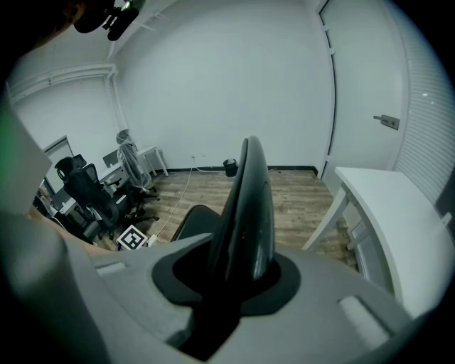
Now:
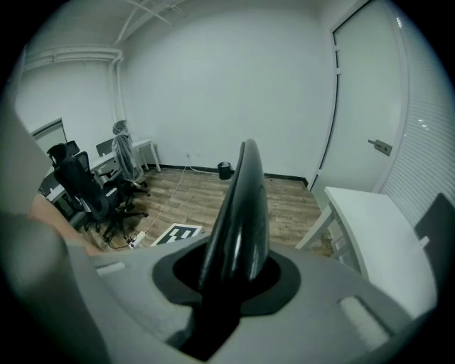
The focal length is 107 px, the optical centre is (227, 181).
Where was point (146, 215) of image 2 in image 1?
[157, 218]
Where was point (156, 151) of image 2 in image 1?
[162, 157]
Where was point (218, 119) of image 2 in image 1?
[218, 117]
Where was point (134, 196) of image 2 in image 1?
[145, 202]
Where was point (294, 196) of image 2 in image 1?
[305, 186]
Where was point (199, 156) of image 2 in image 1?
[204, 156]
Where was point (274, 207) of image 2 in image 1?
[285, 199]
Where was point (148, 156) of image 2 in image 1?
[154, 162]
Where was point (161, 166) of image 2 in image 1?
[168, 170]
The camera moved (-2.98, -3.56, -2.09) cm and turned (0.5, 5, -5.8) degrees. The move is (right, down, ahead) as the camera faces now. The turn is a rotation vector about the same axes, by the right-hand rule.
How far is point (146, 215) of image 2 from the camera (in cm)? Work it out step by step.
In image 1: (157, 218)
Lens distortion: too large to triangulate
Depth by eye ≈ 118.2 cm
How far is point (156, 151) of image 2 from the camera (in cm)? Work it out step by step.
In image 1: (162, 157)
Lens distortion: too large to triangulate
Depth by eye ≈ 214.1 cm
